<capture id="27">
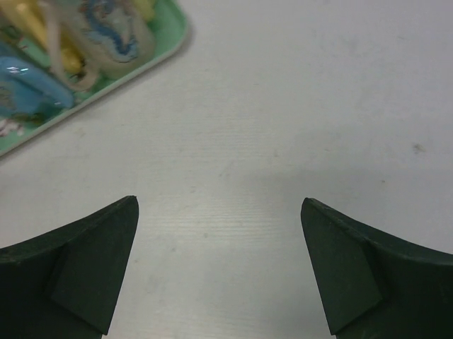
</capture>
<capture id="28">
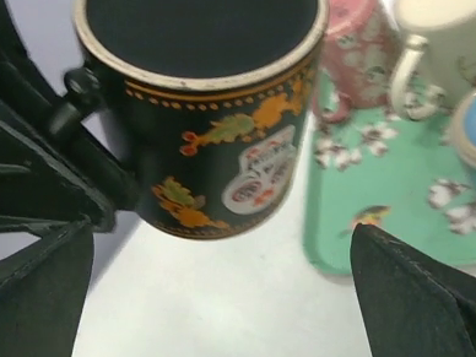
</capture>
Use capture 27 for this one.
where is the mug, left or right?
left
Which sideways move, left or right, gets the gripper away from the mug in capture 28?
left
